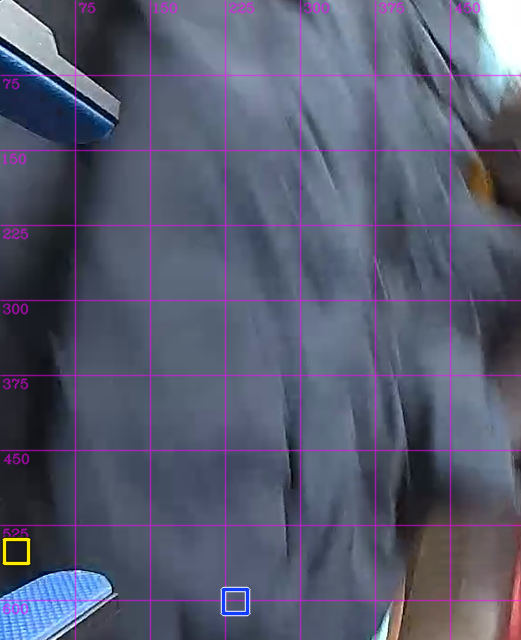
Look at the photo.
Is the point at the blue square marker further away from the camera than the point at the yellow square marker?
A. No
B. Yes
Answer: B.
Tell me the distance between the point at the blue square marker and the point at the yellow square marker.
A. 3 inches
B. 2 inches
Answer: A.
